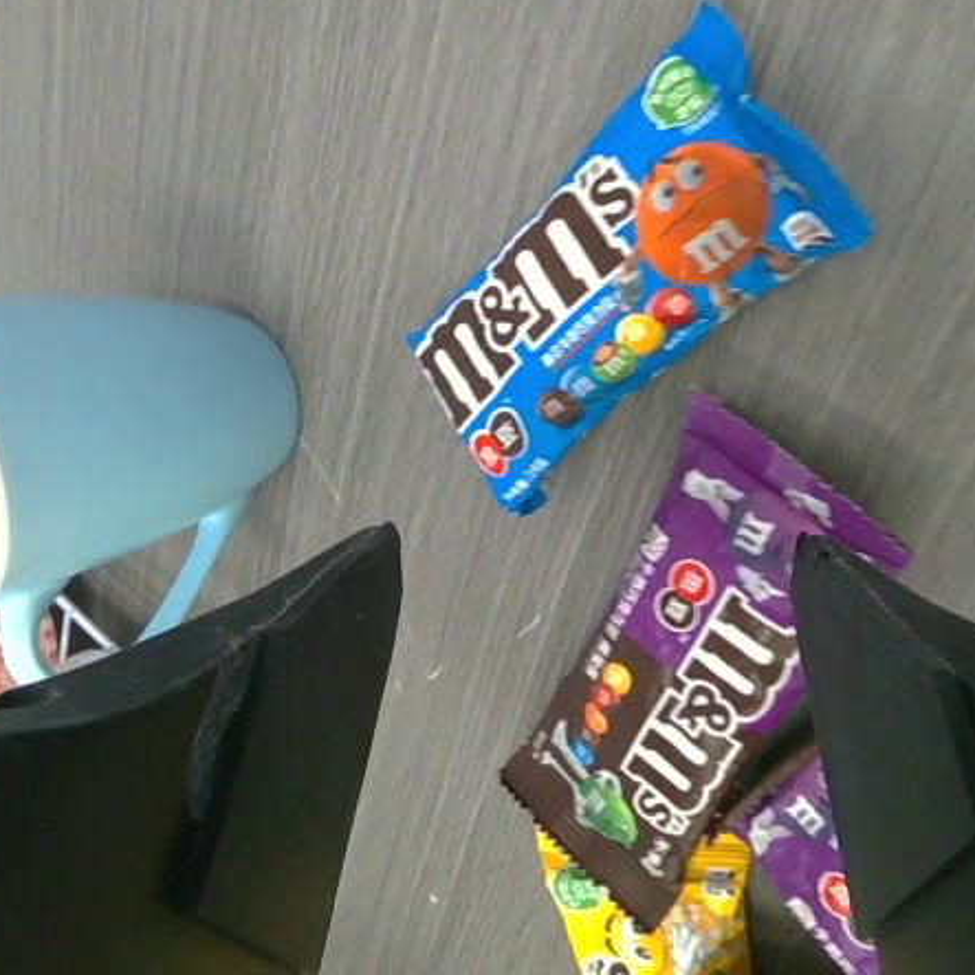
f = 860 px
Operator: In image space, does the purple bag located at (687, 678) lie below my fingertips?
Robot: Yes.
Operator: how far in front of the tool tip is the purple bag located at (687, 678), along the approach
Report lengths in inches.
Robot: 0.5 inches or so.
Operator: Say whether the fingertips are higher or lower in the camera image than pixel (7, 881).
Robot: The fingertips are higher in the camera image.
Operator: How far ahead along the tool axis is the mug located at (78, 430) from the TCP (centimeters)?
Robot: About 6.1 centimeters, forward only.
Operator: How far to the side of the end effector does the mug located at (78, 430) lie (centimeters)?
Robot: It's 13.3 centimeters to the left.
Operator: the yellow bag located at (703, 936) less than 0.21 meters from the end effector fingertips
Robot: Yes.
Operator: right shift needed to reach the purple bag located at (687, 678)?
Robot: Yes.
